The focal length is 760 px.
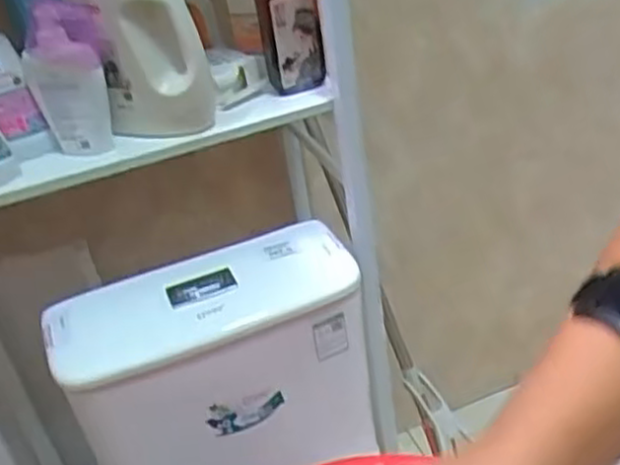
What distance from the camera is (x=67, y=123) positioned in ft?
2.848

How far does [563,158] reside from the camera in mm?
1551

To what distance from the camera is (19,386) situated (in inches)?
49.83

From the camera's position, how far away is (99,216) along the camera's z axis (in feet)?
3.943

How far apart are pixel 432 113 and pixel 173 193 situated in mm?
457

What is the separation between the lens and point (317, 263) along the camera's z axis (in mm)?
980

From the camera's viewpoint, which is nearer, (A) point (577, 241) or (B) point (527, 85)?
(B) point (527, 85)

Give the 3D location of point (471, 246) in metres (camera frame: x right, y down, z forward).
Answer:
(0.327, 0.028, 1.524)

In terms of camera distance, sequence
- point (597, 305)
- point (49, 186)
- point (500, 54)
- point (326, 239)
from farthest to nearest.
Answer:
point (500, 54) > point (326, 239) > point (49, 186) > point (597, 305)

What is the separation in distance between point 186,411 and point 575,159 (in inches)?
40.04

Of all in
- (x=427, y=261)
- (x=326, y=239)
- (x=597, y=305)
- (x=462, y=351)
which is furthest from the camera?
(x=462, y=351)

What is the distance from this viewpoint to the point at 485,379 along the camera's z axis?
172.2cm

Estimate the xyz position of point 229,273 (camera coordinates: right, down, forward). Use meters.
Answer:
(-0.101, 0.052, 0.962)

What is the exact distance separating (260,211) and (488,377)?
710mm

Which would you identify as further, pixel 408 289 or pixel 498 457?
pixel 408 289

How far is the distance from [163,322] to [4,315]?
0.426m

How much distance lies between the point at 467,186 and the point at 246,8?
61.3 centimetres

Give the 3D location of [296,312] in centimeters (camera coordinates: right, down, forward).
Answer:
(-1.6, 9.6, 91.6)

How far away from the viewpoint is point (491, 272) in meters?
1.584

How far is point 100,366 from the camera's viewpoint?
0.872 meters

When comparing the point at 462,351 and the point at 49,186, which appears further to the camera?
the point at 462,351

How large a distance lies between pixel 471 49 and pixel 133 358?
0.750 meters

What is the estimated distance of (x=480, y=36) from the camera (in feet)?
4.111
